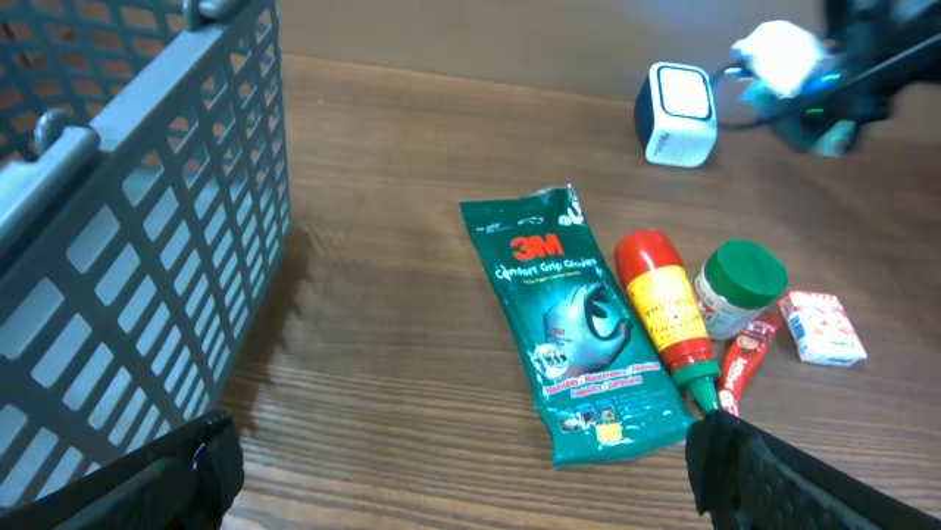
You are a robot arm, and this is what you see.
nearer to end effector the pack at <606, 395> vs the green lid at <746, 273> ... pack
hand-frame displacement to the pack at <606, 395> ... right: 11.2 cm / down: 20.0 cm / forward: 24.0 cm
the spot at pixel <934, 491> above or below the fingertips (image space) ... below
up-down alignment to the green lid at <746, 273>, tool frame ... down: 12.1 cm
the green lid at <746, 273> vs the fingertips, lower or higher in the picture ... higher
